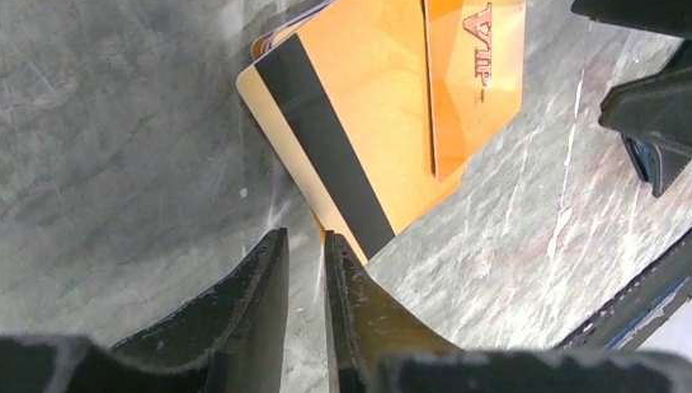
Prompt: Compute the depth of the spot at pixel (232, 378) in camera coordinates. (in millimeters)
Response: about 67 mm

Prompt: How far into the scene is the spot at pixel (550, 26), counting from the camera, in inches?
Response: about 7.9 in

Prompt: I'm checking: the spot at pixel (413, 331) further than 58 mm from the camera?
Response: yes

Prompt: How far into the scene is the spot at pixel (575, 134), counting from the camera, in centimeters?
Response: about 25.2 cm

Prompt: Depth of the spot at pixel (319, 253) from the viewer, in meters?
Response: about 0.183 m

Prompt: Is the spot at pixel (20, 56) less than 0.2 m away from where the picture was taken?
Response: yes

